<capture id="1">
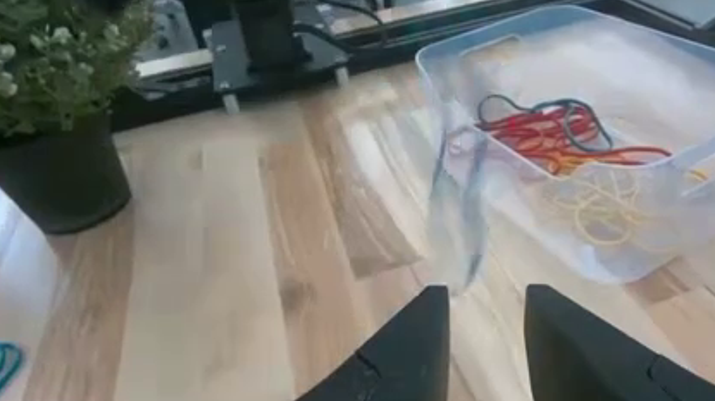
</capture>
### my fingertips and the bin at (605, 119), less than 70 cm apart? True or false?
True.

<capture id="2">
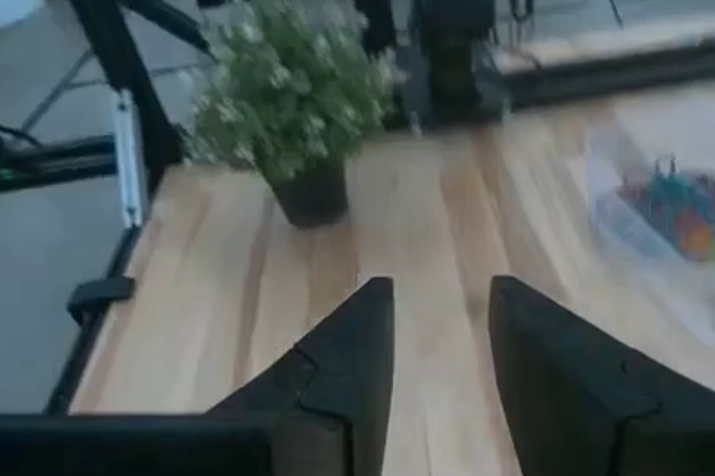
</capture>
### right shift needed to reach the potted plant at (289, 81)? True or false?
False.

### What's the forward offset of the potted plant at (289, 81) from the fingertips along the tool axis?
34.8 cm.

